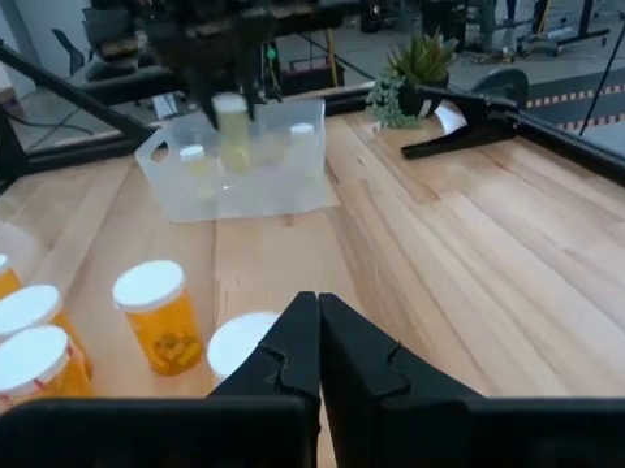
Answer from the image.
**Question:** Verify: the spot at pixel (133,33) has smaller depth from the camera than the spot at pixel (525,63). (Y/N)
**Answer:** Y

**Question:** Under 770 mm from the camera, the spot at pixel (348,281)? (Y/N)
**Answer:** Y

**Question:** nearer the camera? the spot at pixel (207,293) or the spot at pixel (277,222)
**Answer:** The spot at pixel (207,293)

**Question:** What is the depth value of the spot at pixel (26,333)?
**Answer:** Roughly 226 mm

**Question:** I want to know how far the spot at pixel (108,286) is from the camera.
**Answer:** Roughly 372 mm

